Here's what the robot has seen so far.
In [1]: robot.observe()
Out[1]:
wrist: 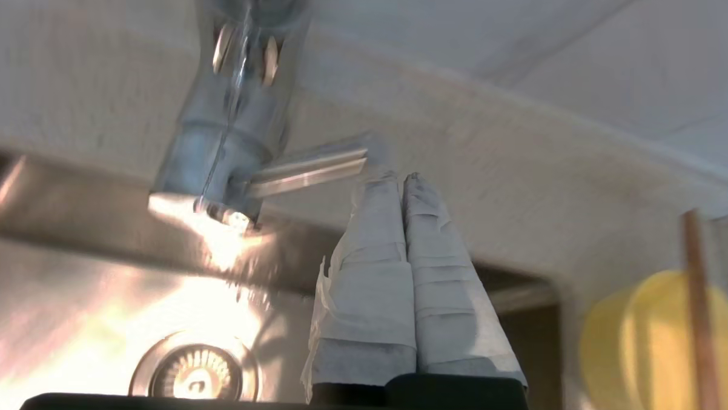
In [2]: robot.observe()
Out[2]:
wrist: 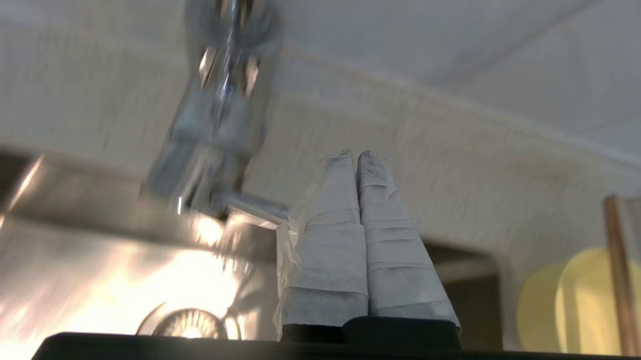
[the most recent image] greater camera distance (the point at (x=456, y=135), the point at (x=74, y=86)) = the point at (x=456, y=135)
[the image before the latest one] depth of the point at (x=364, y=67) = 26.7 centimetres
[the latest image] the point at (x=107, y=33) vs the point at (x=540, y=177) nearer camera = the point at (x=107, y=33)
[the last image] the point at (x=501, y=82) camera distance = 24.6 centimetres
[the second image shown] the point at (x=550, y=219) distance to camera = 32.8 centimetres
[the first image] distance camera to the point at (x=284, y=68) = 17.4 centimetres
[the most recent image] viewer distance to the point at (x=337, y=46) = 23.3 centimetres
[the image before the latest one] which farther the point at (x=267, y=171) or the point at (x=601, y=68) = the point at (x=601, y=68)
